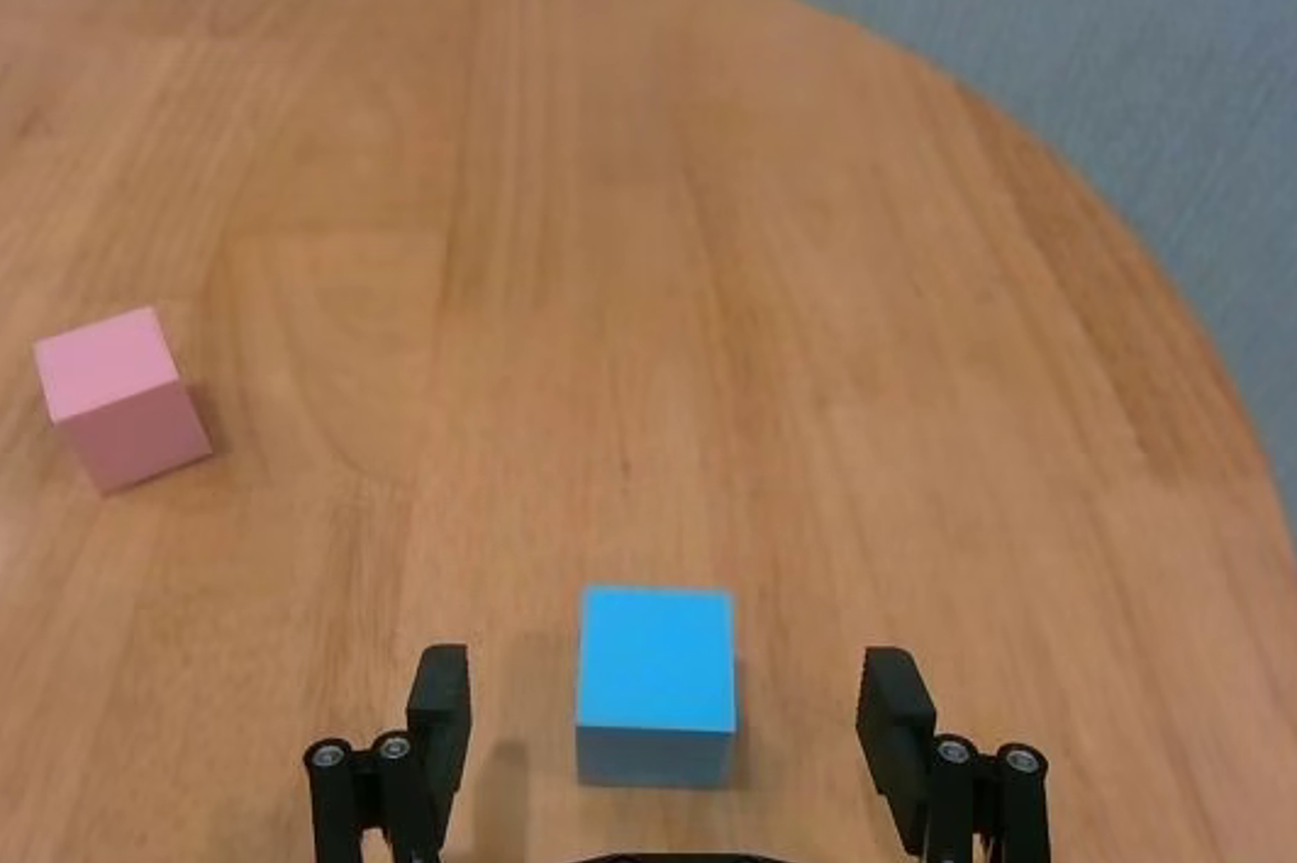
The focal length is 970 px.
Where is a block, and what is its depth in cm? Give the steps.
Location: (659, 676)
Edges: (655, 591), (655, 786)
Apparent span = 786 - 591 = 195 px
True span ≈ 4.0 cm
Depth = focal length × true span / apparent span = 970 × 4.0 / 195 = 19.9 cm
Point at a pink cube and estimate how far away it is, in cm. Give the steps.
Location: (118, 401)
Edges: (88, 325), (148, 477)
Apparent span = √((148 - 88)² + (477 - 325)²) = 163 px
True span ≈ 4.2 cm
Depth = focal length × true span / apparent span = 970 × 4.2 / 163 = 25.0 cm
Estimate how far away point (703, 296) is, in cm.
30.0
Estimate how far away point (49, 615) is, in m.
0.226
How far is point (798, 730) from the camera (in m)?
0.209
